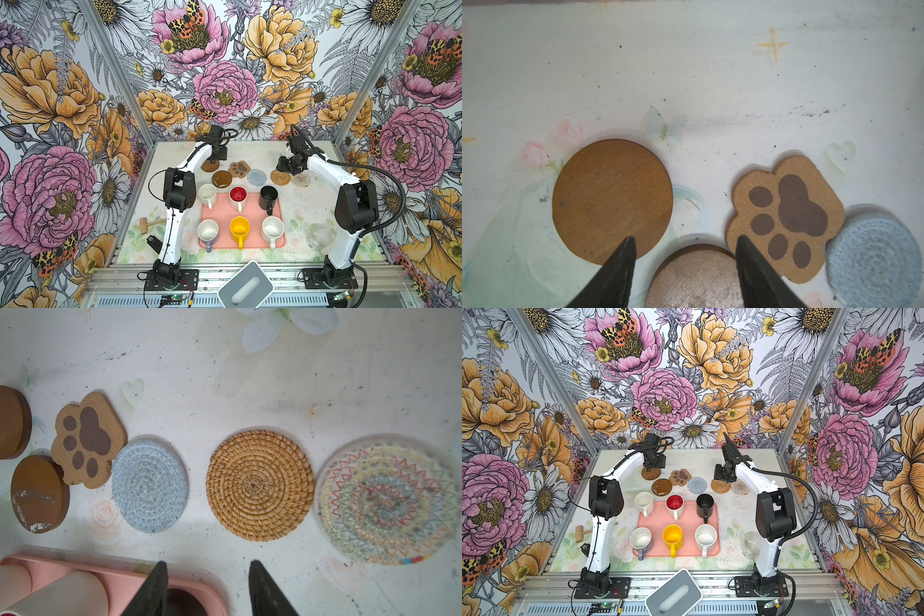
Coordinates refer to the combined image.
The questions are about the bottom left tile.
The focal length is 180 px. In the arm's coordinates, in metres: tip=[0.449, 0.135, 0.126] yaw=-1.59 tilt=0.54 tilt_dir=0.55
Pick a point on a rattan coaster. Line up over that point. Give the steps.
Rattan coaster: pixel (259, 485)
Going straight down, the gripper lands at: (237, 514)
Offset right in the picture ≈ 0.022 m
Offset up in the picture ≈ 0.030 m
Picture right, in the arm's axes = (cos(yaw), sin(yaw)) = (cos(-1.59), sin(-1.59)) = (-0.019, -1.000)
Picture up, in the arm's axes = (-sin(yaw), cos(yaw)) = (1.000, -0.019)
Move = offset right × picture right + offset up × picture up = 0.022 × (-0.019, -1.000) + 0.030 × (1.000, -0.019) = (0.030, -0.023) m
New position = tip + move = (0.449, 0.135) + (0.030, -0.023) = (0.479, 0.112) m
Distance to move = √(0.030² + (-0.023)²) = 0.038 m
Lined up to begin with (within 0.02 m)? 0.038 ≥ 0.02, so no
